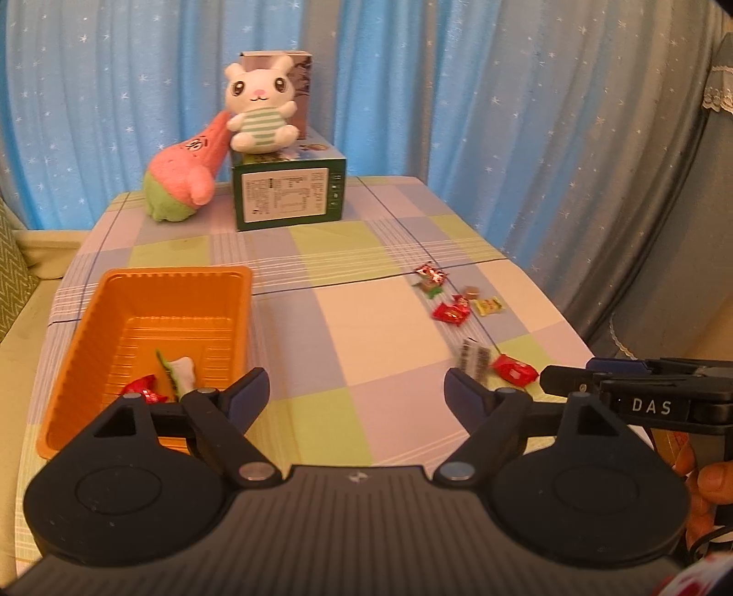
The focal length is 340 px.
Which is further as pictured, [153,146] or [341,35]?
[153,146]

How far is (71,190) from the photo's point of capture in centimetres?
86.7

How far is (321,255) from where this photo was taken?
1.834 feet

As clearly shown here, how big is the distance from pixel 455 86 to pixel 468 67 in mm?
69

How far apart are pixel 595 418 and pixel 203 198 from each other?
611mm

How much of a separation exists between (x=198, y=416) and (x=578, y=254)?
1.328m

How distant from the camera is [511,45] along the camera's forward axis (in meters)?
0.670

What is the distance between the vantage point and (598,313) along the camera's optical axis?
1.236 m

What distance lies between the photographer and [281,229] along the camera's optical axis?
607 mm

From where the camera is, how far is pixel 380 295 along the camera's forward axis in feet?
1.649

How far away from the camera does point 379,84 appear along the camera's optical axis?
0.806 m

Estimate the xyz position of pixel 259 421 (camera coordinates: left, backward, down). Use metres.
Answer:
(0.102, -0.329, 0.137)

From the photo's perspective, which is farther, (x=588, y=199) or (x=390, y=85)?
(x=588, y=199)

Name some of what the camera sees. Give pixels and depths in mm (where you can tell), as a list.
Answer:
- red candy (142,388)
- pink plush (183,169): 543 mm
- white-and-green snack (183,369): 340 mm
- green box (287,192): 576 mm
- white plush rabbit (259,105): 501 mm
- orange tray (151,293): 391 mm

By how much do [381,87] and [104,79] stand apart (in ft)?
2.690

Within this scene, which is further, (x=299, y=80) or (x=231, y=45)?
(x=231, y=45)

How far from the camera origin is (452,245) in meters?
0.632

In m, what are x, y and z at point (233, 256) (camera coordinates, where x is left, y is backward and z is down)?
(0.201, -0.529, -0.054)
